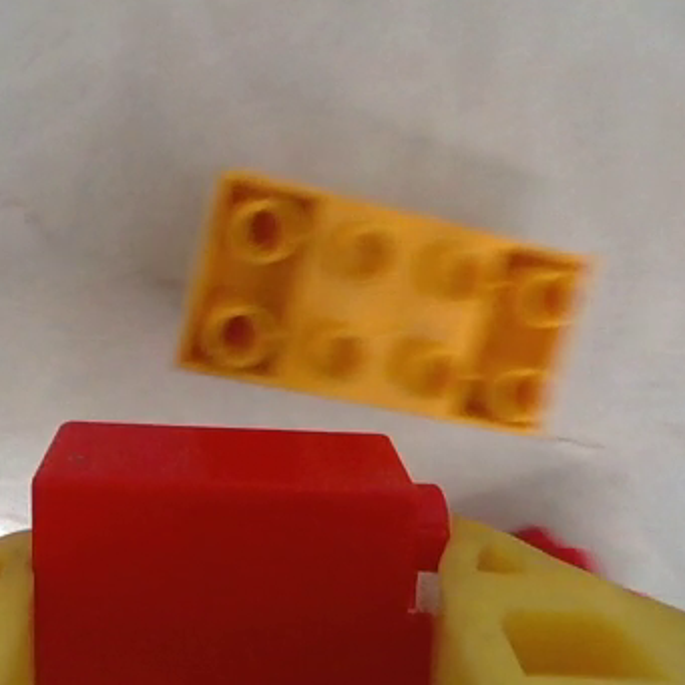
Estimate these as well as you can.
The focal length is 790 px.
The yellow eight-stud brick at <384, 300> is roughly 3.1 centimeters across.
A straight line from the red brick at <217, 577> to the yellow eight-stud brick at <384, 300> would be 6.2 centimeters long.
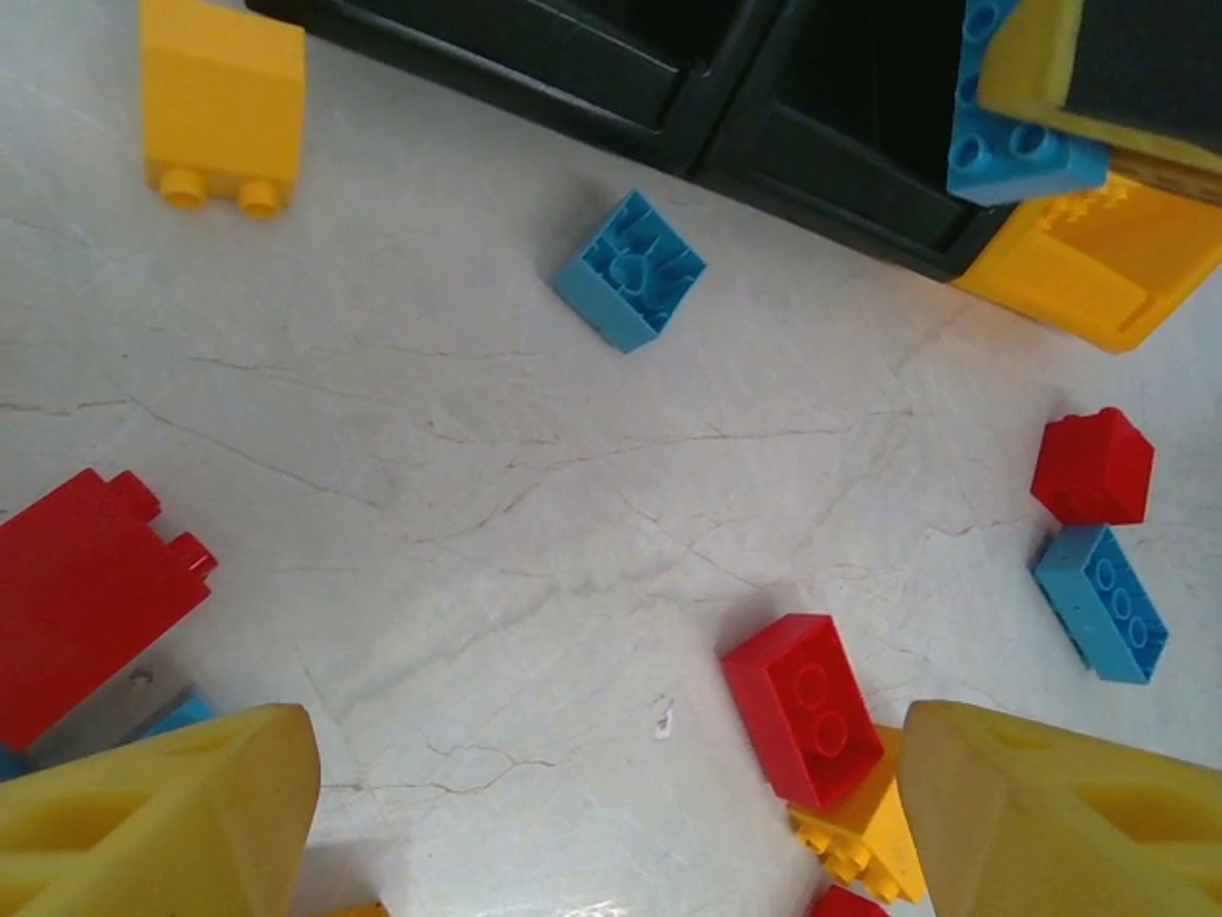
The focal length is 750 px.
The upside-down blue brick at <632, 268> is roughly 3.7 centimeters across.
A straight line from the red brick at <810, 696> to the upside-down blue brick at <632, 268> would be 14.0 centimeters long.
